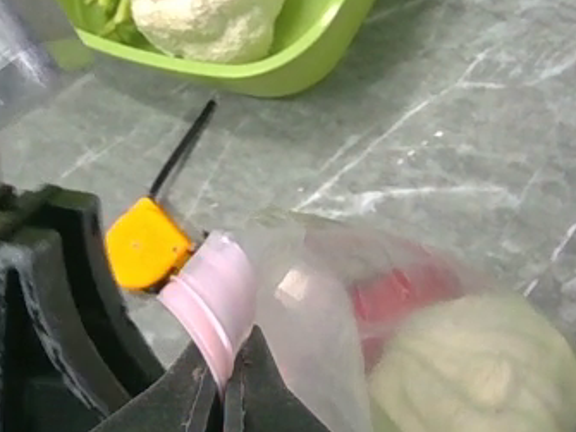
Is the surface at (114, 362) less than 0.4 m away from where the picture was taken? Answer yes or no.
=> Yes
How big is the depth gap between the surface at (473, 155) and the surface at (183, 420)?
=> 0.375 m more distance.
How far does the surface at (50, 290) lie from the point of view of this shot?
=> Around 0.189 m.
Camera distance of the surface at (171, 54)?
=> It's roughly 0.519 m from the lens.
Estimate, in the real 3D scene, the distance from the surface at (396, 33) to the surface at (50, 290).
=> roughly 0.376 m
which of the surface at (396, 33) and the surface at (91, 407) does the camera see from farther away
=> The surface at (396, 33) is further.
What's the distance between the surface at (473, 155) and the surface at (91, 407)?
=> 0.328 m
